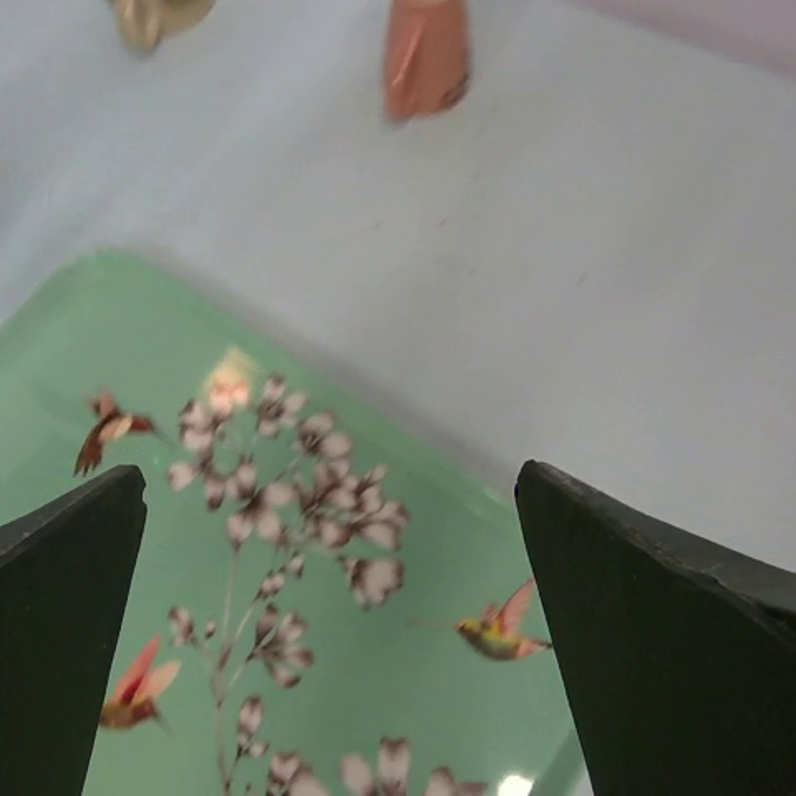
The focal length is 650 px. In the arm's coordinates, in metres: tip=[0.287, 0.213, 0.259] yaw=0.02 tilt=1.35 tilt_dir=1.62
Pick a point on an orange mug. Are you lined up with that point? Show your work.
Orange mug: pixel (428, 42)
Where the gripper would land if lowered vertically: (387, 618)
Offset right in the image ≈ 0.047 m
Offset up in the image ≈ 0.373 m
Image right, in the arm's axes = (cos(yaw), sin(yaw)) = (cos(0.02), sin(0.02)) = (1.000, 0.020)
Image up, in the arm's axes = (-sin(yaw), cos(yaw)) = (-0.020, 1.000)
Move = offset right · image right + offset up · image up = 0.047 · (1.000, 0.020) + 0.373 · (-0.020, 1.000) = (0.040, 0.374) m
Target = tip + move = (0.287, 0.213) + (0.040, 0.374) = (0.327, 0.587) m
Distance to move = √(0.040² + 0.374²) = 0.376 m
Lined up (within 0.02 m)? 0.376 ≥ 0.02, so no
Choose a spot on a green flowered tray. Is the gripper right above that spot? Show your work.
Green flowered tray: pixel (310, 531)
Where the gripper would land if lowered vertically: (387, 618)
Offset right in the image ≈ -0.043 m
Offset up in the image ≈ 0.050 m
Image right, in the arm's axes = (cos(yaw), sin(yaw)) = (cos(0.02), sin(0.02)) = (1.000, 0.020)
Image up, in the arm's axes = (-sin(yaw), cos(yaw)) = (-0.020, 1.000)
Move = offset right · image right + offset up · image up = -0.043 · (1.000, 0.020) + 0.050 · (-0.020, 1.000) = (-0.044, 0.049) m
Target = tip + move = (0.287, 0.213) + (-0.044, 0.049) = (0.243, 0.262) m
Distance to move = √((-0.044)² + 0.049²) = 0.066 m
Lined up (within 0.02 m)? 0.066 ≥ 0.02, so no
